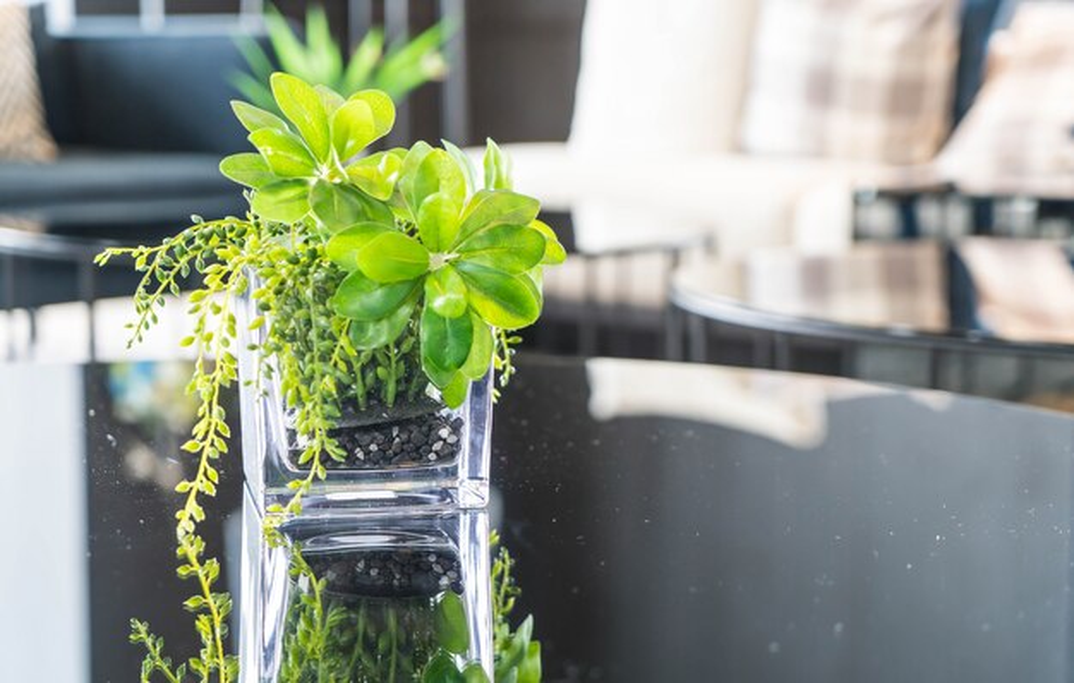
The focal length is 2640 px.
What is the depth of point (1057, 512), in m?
1.16
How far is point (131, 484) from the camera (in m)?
1.19
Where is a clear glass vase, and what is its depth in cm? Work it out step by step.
Location: (371, 448)
Opposite edges: (242, 438), (488, 459)
Apparent size = √((488 - 242)² + (459 - 438)²) = 247 px
True size ≈ 10.4 cm
Distance = focal length × true size / apparent size = 2640 × 10.4 / 247 = 111.2 cm
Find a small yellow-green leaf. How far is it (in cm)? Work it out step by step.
Location: (302, 110)
Opposite edges: (280, 72), (326, 158)
Apparent size = √((326 - 280)² + (158 - 72)²) = 98 px
True size ≈ 3.9 cm
Distance = focal length × true size / apparent size = 2640 × 3.9 / 98 = 105.1 cm
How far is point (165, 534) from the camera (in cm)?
110.2
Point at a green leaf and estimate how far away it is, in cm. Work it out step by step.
Location: (505, 247)
Opposite edges: (455, 249), (544, 247)
Apparent size = √((544 - 455)² + (249 - 247)²) = 89 px
True size ≈ 3.5 cm
Distance = focal length × true size / apparent size = 2640 × 3.5 / 89 = 103.8 cm
